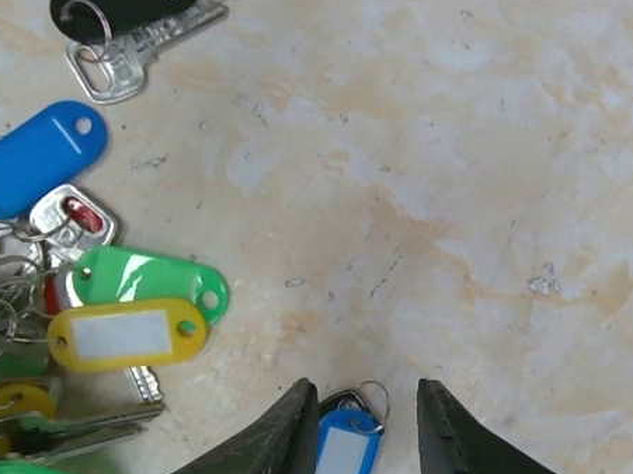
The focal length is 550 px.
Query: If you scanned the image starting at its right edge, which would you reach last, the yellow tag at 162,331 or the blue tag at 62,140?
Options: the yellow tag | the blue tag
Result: the blue tag
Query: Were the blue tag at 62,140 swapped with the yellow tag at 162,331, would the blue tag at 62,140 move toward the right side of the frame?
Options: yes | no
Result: yes
